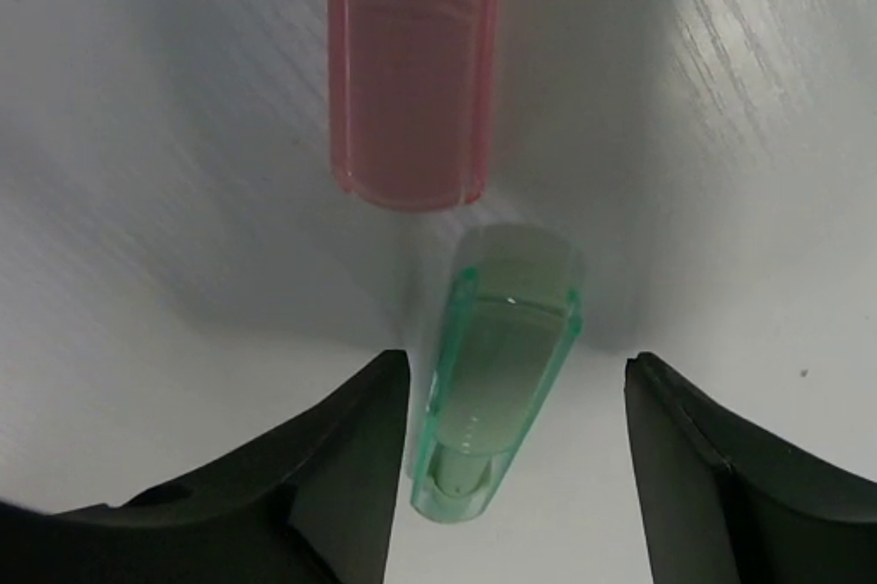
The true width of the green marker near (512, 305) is 2.4 cm.
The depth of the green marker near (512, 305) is 13.2 cm.
